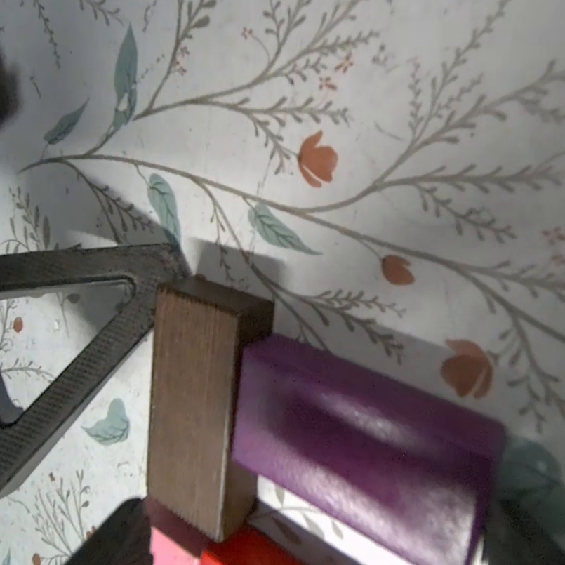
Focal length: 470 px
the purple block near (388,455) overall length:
59 mm
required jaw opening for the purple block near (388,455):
31 mm
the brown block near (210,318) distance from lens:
118 mm
